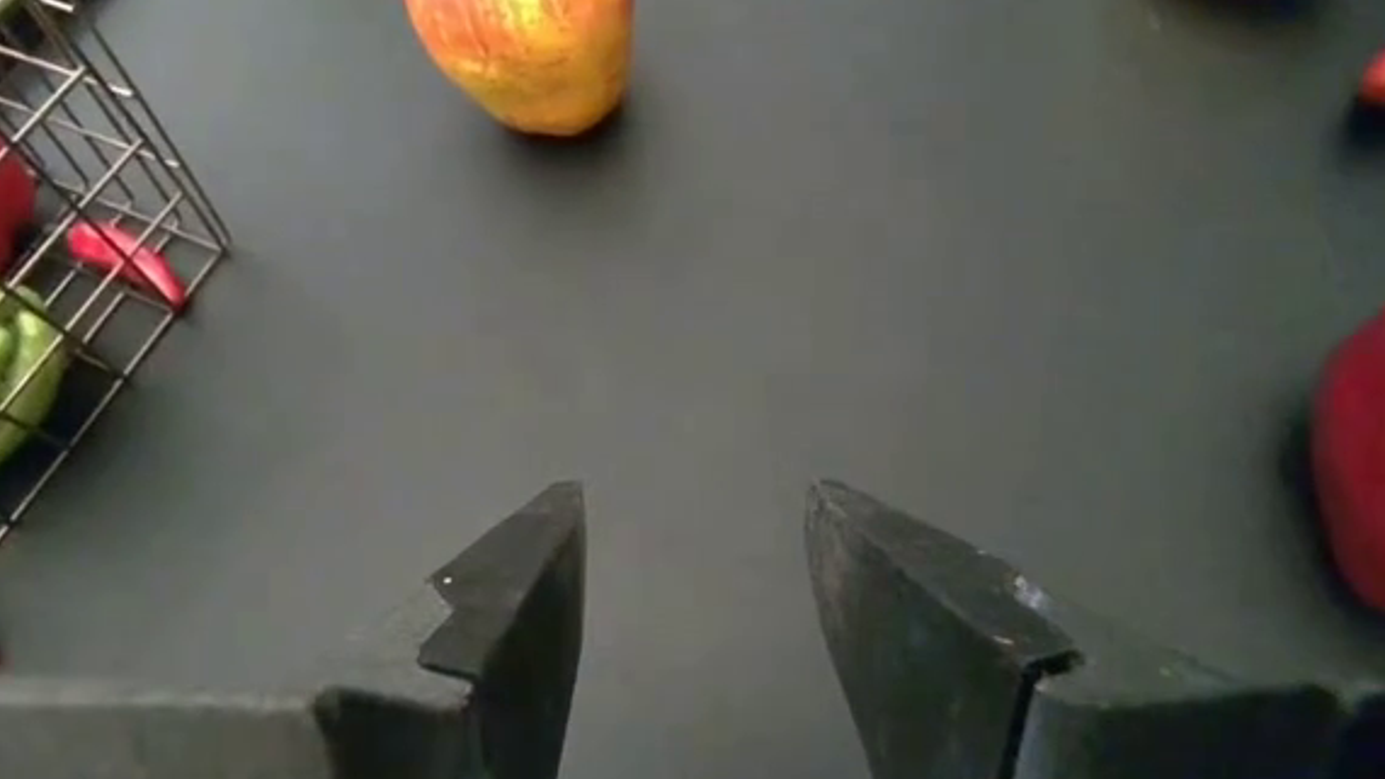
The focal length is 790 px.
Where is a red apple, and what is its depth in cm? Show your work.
Pixel: (522, 8)
Endpoints: (420, 41), (629, 41)
Size in the image = 629 - 420 = 209 px
Physical size ≈ 6.8 cm
Depth = focal length · physical size / size in the image = 790 · 6.8 / 209 = 25.7 cm
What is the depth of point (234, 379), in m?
0.268
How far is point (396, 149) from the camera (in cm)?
30.6
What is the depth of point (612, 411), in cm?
24.8
